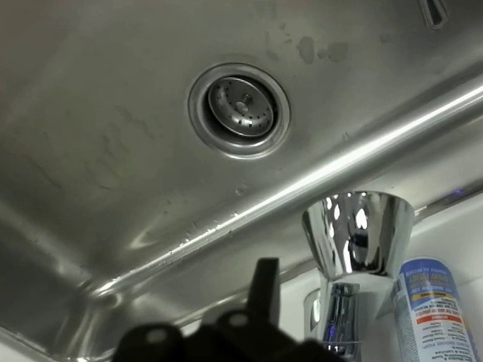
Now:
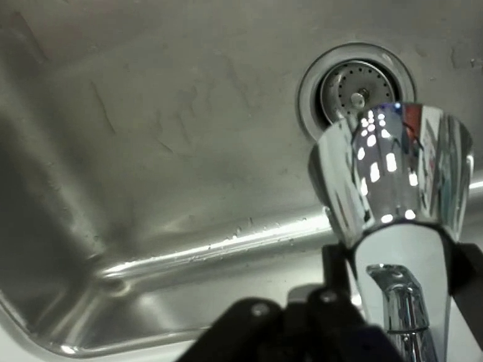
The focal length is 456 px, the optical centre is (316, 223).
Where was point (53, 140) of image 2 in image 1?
[15, 204]
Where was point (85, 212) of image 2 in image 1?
[64, 250]
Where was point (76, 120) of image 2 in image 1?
[26, 185]
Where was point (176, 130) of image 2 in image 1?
[106, 171]
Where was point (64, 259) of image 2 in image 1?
[61, 292]
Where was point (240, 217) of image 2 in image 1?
[185, 222]
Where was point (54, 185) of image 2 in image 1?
[31, 238]
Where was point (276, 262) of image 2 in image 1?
[221, 254]
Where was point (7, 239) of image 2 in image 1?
[9, 293]
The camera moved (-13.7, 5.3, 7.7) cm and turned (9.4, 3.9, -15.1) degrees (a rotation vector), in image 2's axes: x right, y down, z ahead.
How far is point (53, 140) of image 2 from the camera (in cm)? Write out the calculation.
In image 1: (15, 204)
Lens distortion: small
With the camera's turn undone = (15, 204) rotated by (-9.4, -3.9, 15.1) degrees = (-22, 194)
Shift in x = -22 - 53 = -75 px
Pixels from centre = -22 - 316 = -338 px
Depth = (focal length × move right - pixels from centre × move ahead) / shift = (456 × (-13.7) - (-338) × 7.7) / (-75) = (-6247.2 - (-2602.6)) / (-75) = -3644.6 / (-75) = 48.6 cm
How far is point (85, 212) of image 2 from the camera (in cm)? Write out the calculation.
In image 1: (64, 250)
Lens distortion: small
With the camera's turn undone = (64, 250) rotated by (-9.4, -3.9, 15.1) degrees = (11, 253)
Shift in x = 11 - 85 = -74 px
Pixels from centre = 11 - 316 = -305 px
Depth = (focal length × move right - pixels from centre × move ahead) / shift = (456 × (-13.7) - (-305) × 7.7) / (-74) = (-6247.2 - (-2348.5)) / (-74) = -3898.7 / (-74) = 52.7 cm
